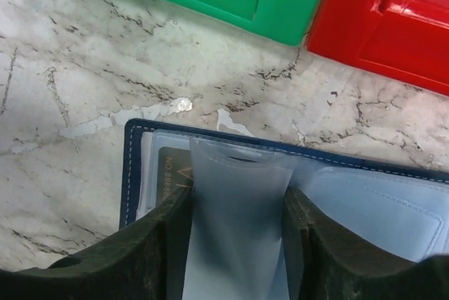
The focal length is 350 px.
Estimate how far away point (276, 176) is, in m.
0.15
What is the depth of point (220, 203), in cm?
15.3
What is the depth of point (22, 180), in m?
0.17
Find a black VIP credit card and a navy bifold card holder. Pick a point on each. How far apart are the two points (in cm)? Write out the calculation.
Black VIP credit card: pixel (176, 176), depth: about 15.4 cm
Navy bifold card holder: pixel (419, 211), depth: about 14.7 cm
Gap across the image: about 10.6 cm
Depth gap = 15.4 - 14.7 = 0.7 cm
Total distance = sqrt(gap across the image^2 + depth gap^2) = sqrt(10.6^2 + 0.7^2) = 10.6 cm
